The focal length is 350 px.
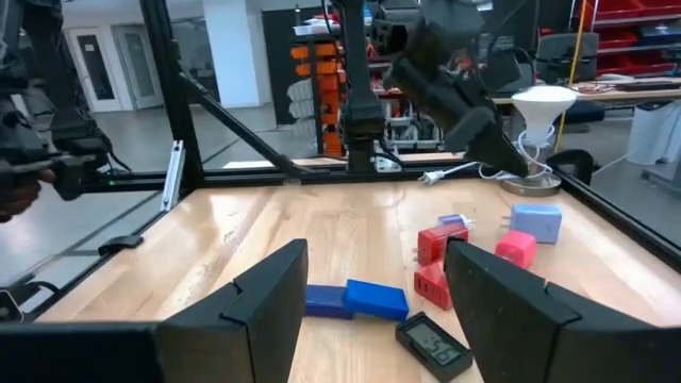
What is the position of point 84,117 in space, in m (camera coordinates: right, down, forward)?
(-0.531, -0.160, 0.702)

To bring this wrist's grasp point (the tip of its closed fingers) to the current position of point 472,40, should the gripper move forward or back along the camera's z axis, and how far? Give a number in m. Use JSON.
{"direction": "forward", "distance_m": 0.245}

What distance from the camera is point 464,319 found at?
0.092 meters

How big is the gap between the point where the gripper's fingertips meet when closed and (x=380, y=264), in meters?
0.340

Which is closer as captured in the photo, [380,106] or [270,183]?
[380,106]

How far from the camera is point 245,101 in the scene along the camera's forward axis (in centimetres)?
516.7

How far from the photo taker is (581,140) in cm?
348.7

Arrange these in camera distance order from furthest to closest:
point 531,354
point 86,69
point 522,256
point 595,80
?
1. point 86,69
2. point 595,80
3. point 522,256
4. point 531,354

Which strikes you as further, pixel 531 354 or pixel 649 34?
pixel 649 34

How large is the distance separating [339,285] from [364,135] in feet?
1.192

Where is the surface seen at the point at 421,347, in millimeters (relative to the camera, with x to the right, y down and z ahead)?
(69, 132, 296)

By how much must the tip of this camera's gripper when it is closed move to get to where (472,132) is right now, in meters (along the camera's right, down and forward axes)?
(0.124, -0.082, 0.241)

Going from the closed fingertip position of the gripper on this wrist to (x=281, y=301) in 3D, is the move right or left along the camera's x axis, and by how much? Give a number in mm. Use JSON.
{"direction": "left", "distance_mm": 24}

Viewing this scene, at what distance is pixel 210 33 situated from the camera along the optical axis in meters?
4.845

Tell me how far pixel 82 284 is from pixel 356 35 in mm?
569

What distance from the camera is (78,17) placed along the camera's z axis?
15.215 ft

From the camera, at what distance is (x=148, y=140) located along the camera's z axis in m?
3.832

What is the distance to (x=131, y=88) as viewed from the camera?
197.46 inches

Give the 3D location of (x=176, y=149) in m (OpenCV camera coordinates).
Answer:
(-0.337, -0.092, 0.696)

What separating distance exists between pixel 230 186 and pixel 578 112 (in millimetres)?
2985

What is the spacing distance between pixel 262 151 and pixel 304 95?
2.056 m

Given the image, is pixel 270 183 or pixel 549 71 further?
pixel 549 71

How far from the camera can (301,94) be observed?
2.642 metres

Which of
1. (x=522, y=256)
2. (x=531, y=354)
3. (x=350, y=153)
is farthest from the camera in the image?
(x=350, y=153)

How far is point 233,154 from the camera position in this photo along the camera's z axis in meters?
3.324

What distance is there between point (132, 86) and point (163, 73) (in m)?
5.307

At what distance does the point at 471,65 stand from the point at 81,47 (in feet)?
19.942
